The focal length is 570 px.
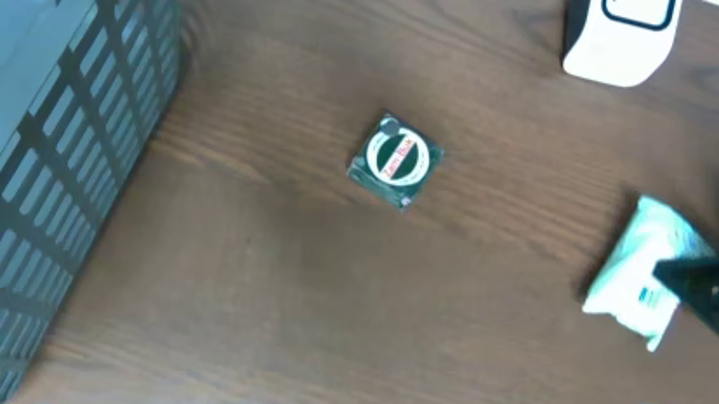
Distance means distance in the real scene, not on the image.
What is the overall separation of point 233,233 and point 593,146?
359 mm

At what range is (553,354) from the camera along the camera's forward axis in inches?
19.48

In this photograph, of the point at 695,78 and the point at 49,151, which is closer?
the point at 49,151

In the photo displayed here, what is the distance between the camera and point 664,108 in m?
0.600

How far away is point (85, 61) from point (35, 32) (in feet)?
0.167

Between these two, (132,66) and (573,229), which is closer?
(132,66)

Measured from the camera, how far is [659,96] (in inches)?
23.79

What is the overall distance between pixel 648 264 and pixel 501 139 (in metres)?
0.172

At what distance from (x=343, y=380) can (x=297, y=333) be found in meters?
0.054

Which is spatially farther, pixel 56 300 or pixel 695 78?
pixel 695 78

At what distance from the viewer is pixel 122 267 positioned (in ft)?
1.482

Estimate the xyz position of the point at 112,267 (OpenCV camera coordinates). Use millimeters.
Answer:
(-203, 54, 450)

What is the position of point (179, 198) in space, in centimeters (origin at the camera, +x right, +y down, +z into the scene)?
(-15.4, -0.3, 47.8)

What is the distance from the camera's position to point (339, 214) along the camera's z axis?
50.0 centimetres

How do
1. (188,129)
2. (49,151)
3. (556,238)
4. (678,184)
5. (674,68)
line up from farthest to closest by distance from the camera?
(674,68) → (678,184) → (556,238) → (188,129) → (49,151)

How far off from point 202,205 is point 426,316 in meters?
0.215

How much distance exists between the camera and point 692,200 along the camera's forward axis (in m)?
0.571

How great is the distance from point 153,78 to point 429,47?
283 mm

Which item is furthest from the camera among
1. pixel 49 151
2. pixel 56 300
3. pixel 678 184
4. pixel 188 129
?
pixel 678 184

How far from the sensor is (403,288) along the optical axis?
0.490 metres

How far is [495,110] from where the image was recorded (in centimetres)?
56.3

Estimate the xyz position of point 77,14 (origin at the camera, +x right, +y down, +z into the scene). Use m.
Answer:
(-0.113, -0.075, 0.224)

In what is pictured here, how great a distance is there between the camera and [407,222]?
50.9cm
